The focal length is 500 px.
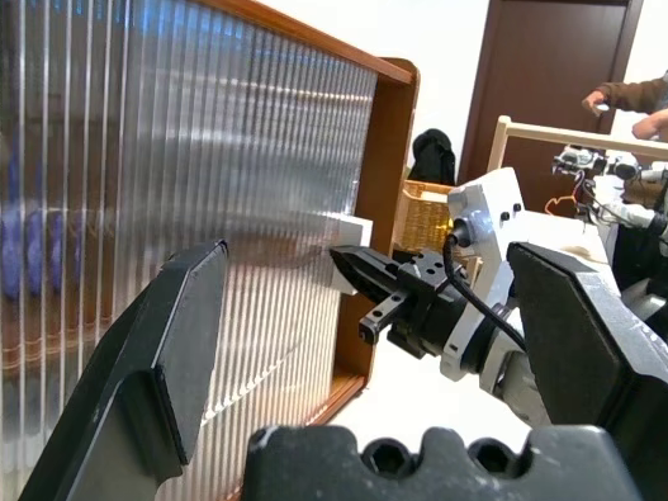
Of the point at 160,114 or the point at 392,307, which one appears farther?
the point at 392,307

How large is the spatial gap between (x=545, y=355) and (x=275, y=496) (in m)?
0.06

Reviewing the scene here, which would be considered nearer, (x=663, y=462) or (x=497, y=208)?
(x=663, y=462)

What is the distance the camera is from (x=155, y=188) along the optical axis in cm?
21.4

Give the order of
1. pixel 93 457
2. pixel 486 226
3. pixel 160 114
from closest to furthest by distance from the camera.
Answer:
pixel 93 457 → pixel 160 114 → pixel 486 226

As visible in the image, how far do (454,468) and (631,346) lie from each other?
0.03 metres

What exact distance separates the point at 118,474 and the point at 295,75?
24.8 centimetres

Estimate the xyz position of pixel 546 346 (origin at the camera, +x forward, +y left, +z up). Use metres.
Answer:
(0.095, -0.040, -0.018)

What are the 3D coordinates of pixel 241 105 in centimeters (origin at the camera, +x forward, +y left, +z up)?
(24.6, 4.5, 7.1)

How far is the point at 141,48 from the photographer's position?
19.2 centimetres

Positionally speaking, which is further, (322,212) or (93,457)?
(322,212)

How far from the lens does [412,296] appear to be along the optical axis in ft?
1.08

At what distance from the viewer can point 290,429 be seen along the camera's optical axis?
63 millimetres

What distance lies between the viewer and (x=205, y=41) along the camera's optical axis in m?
0.22

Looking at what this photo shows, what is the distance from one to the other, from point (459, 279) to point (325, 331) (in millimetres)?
139

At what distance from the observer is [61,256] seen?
19.1cm

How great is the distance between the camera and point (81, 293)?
202 millimetres

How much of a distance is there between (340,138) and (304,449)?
0.988ft

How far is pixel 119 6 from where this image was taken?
180 millimetres

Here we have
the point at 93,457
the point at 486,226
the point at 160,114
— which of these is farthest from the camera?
the point at 486,226

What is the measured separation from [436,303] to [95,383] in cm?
27.7

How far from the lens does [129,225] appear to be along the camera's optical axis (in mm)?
209

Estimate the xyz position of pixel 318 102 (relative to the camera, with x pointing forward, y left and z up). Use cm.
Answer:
(30.8, 0.9, 9.2)
